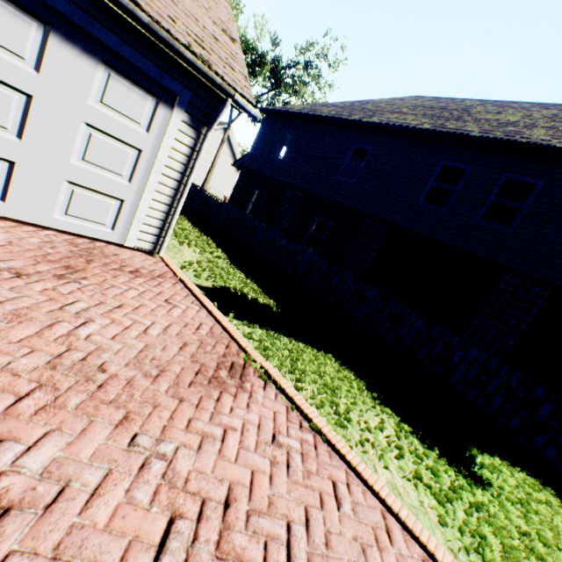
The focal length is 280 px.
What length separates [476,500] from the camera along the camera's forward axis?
11.3ft

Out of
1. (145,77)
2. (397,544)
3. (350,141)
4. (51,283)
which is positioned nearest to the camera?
(397,544)

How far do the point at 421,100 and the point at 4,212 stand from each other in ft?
60.0

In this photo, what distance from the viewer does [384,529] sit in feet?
8.20

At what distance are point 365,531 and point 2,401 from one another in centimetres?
298

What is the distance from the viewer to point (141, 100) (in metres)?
4.56

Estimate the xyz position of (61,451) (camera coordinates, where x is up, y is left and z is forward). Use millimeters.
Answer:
(-1122, 1440, 1847)

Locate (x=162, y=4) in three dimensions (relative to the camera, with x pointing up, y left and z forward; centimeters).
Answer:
(422, 180, 429)

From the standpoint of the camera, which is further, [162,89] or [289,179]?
[289,179]

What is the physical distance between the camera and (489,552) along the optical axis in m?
2.80

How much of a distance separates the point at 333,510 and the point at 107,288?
147 inches

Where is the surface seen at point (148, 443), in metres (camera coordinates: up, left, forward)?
(-1.26, 1.03, 2.18)

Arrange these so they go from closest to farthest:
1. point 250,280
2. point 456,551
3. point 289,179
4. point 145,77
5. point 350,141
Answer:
1. point 456,551
2. point 145,77
3. point 250,280
4. point 350,141
5. point 289,179

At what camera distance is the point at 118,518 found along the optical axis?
167 centimetres

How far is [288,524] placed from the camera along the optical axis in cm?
212

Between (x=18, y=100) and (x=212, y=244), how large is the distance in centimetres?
484

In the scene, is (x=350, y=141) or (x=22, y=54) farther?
(x=350, y=141)

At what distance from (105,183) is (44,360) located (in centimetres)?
347

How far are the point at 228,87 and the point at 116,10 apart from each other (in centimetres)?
171

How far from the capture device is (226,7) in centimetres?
643

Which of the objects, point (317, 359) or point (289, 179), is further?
point (289, 179)

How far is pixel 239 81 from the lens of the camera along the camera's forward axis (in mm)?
5352

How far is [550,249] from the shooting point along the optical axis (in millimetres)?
7855
